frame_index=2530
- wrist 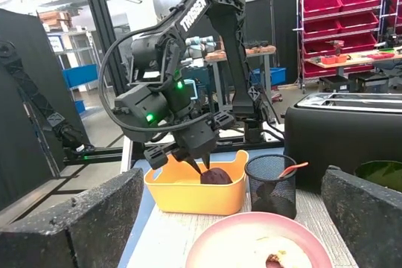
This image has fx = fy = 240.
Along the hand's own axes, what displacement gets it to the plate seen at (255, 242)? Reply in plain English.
63 mm right, 232 mm down and 195 mm forward.

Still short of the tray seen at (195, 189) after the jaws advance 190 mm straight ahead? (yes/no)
yes

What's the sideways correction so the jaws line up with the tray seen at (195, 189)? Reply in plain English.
From here, 33 mm left.

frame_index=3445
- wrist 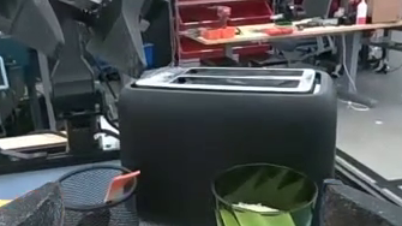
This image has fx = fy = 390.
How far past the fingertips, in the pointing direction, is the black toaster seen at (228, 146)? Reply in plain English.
Estimated 264 mm.

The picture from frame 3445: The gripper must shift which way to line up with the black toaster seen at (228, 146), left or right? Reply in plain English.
Hmm, right.

